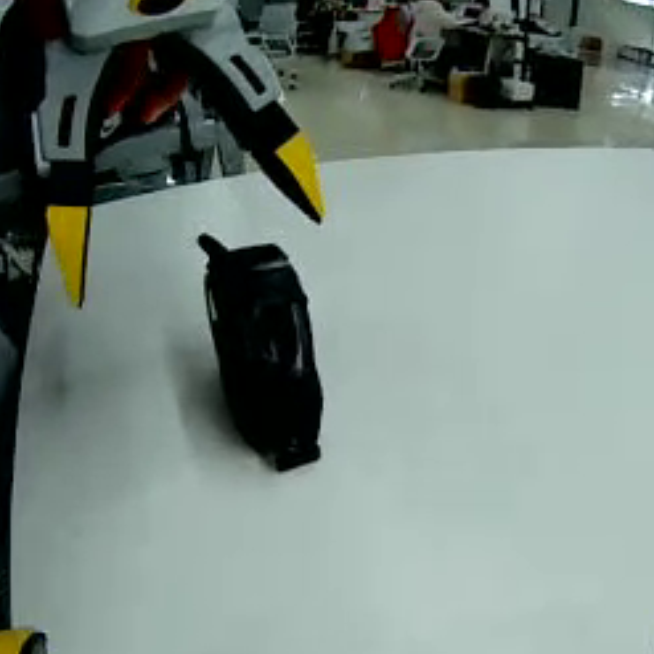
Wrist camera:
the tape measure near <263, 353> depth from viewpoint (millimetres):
259
